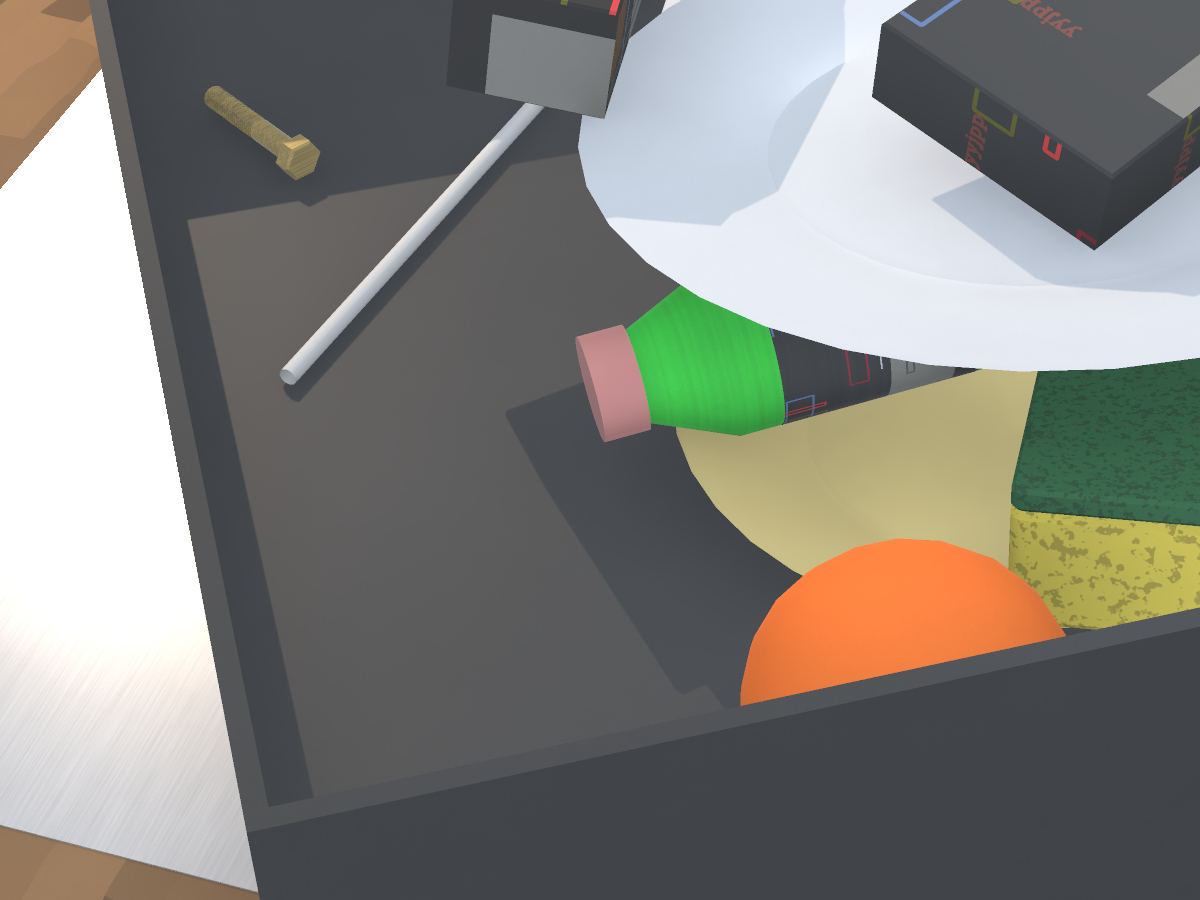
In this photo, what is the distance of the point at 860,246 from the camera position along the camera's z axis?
62.7 cm

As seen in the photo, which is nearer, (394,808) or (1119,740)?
(394,808)

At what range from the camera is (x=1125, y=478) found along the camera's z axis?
55.9 centimetres

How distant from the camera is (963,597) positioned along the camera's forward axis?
0.521 metres

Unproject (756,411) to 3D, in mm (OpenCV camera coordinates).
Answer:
(42, -10, 638)

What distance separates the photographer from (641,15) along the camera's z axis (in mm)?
848

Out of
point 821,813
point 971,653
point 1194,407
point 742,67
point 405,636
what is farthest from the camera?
point 742,67

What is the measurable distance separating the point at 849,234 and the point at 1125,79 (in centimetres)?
8.2

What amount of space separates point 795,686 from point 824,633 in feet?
0.044

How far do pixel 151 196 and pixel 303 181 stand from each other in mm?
50

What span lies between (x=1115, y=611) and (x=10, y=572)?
0.982 feet

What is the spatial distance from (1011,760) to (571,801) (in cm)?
8.0

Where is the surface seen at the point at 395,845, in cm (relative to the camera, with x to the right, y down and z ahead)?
(-3.3, 6.4, 38.3)

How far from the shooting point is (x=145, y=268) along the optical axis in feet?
1.565

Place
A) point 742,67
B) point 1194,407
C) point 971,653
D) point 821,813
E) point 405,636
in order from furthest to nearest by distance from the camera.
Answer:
point 742,67 > point 405,636 > point 1194,407 > point 971,653 > point 821,813

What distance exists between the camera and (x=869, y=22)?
0.720 metres

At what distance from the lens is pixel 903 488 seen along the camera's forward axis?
0.660m

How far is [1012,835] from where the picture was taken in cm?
42.6

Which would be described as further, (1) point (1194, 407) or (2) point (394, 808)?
(1) point (1194, 407)

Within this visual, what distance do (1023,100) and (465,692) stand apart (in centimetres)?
21.0

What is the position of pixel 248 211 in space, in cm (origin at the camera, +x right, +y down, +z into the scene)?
(-11.4, -7.7, 76.7)

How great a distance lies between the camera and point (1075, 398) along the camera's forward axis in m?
0.596

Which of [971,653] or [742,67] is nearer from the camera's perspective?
[971,653]
